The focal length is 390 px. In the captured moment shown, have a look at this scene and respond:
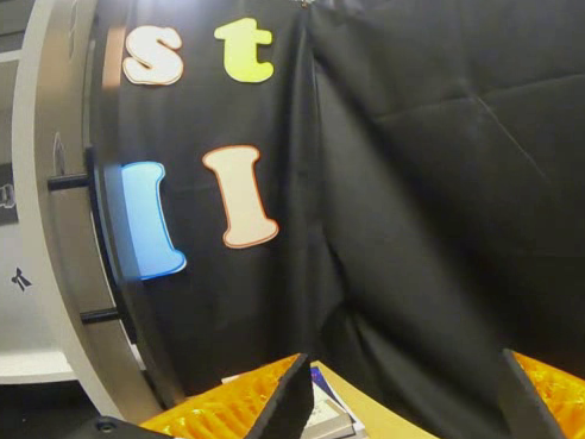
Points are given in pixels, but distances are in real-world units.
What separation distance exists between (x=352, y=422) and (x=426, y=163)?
66.4 centimetres

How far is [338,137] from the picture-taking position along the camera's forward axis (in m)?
1.118

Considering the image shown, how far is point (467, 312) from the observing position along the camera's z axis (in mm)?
788

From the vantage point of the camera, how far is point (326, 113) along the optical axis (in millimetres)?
1174

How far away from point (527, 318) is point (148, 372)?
70.2 centimetres

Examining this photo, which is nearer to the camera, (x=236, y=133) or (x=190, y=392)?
(x=190, y=392)

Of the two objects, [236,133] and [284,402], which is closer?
[284,402]

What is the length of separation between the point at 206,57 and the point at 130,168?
49.2cm

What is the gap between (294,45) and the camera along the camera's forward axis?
1.280m

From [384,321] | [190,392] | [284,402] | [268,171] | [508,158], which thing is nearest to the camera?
[284,402]

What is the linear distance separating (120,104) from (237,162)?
1.304 feet

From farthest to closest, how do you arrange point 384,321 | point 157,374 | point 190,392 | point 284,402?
1. point 384,321
2. point 190,392
3. point 157,374
4. point 284,402

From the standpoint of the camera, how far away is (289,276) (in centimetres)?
112.1

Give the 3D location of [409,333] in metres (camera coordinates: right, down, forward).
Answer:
(0.294, 0.350, 0.933)

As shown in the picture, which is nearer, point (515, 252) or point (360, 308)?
point (515, 252)

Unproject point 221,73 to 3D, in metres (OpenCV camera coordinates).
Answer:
(-0.251, -0.509, 1.116)

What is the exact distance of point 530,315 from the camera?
25.16 inches

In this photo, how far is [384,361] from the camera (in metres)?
1.027

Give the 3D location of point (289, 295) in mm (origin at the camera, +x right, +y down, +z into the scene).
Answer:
(-16, 254, 1112)

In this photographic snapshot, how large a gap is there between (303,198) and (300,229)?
110 mm

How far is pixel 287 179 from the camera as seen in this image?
1179 millimetres

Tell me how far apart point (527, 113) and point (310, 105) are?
2.534ft

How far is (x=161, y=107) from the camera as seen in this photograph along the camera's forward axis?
39.08 inches
